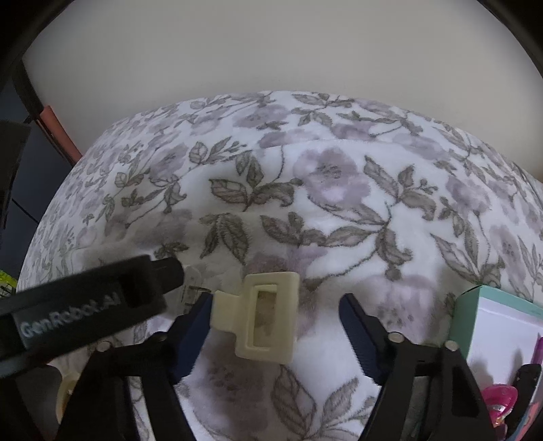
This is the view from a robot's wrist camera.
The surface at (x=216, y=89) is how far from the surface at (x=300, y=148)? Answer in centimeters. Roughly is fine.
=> About 27cm.
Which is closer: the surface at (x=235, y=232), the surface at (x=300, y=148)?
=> The surface at (x=235, y=232).
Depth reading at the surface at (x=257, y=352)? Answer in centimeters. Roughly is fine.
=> About 10cm.
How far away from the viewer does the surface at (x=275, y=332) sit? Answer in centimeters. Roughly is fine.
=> About 10cm.
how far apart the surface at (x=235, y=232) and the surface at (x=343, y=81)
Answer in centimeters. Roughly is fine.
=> About 28cm.
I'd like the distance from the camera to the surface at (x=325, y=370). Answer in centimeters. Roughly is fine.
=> About 11cm.
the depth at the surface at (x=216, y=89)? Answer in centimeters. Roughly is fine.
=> About 32cm.
